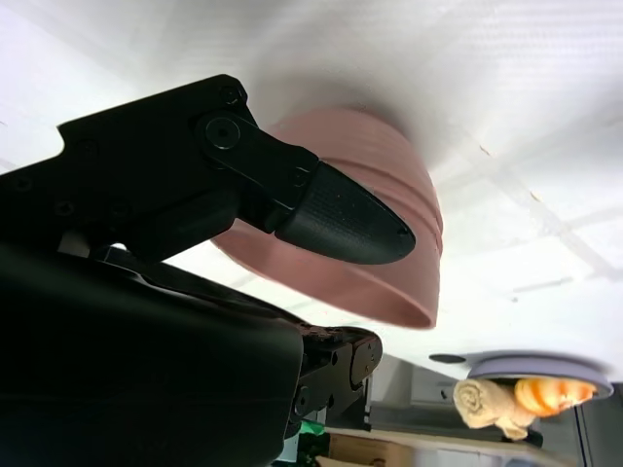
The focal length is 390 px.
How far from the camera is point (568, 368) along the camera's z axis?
1.592ft

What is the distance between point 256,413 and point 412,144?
0.193 metres

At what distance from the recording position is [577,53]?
167 mm

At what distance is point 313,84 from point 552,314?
13.81 inches

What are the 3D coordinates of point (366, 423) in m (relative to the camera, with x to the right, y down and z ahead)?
(0.127, 0.457, 0.929)

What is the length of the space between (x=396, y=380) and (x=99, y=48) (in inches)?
72.05

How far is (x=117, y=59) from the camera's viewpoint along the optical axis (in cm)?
20.9

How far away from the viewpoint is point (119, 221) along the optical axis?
0.078 metres

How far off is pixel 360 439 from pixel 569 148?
189.1 cm

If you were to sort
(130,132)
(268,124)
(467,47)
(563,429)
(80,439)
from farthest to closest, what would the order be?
(563,429)
(268,124)
(467,47)
(130,132)
(80,439)

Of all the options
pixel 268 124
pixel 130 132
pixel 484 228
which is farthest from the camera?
pixel 484 228

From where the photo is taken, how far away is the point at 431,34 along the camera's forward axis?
0.566 feet

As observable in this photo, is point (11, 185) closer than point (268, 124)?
Yes

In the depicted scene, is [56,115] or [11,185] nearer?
[11,185]

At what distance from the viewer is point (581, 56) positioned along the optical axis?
0.549 feet

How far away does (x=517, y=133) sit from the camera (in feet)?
0.690

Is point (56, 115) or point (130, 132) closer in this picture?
point (130, 132)

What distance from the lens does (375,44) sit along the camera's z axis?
181 millimetres

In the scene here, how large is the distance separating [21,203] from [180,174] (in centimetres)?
3.0

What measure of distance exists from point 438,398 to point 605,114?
66.87 inches

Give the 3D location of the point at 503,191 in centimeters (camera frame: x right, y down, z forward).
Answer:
(12.4, -2.9, 25.1)

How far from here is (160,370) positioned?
0.233 feet

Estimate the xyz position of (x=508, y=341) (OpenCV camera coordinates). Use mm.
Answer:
(248, 134, 486)
